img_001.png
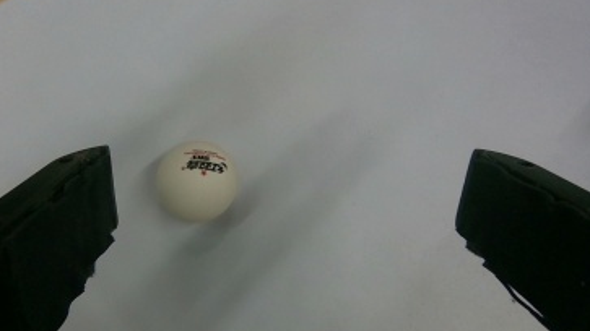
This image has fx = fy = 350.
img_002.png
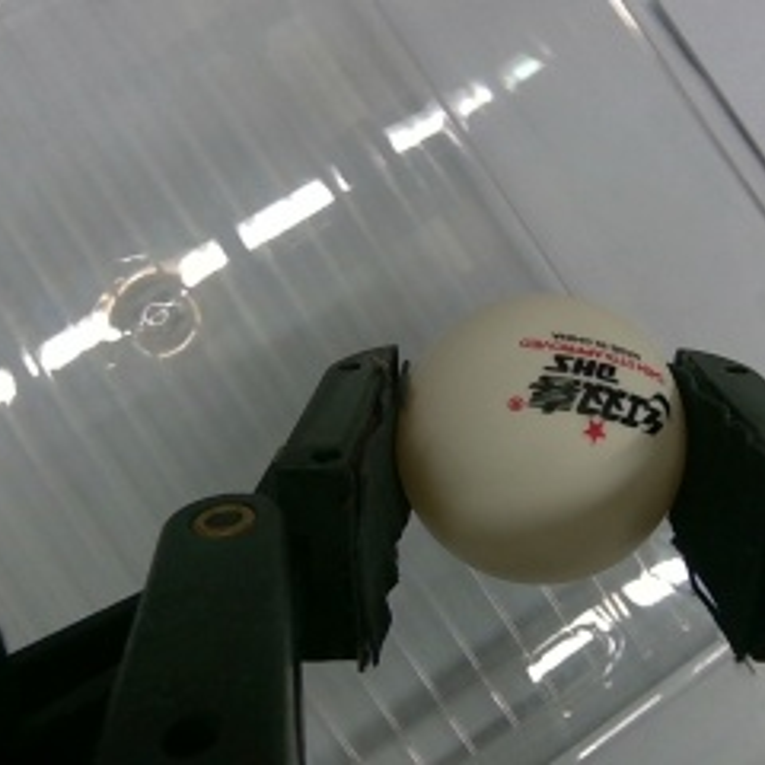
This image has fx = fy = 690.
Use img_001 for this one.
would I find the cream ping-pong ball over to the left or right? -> Left
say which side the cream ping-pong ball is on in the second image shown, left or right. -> Right
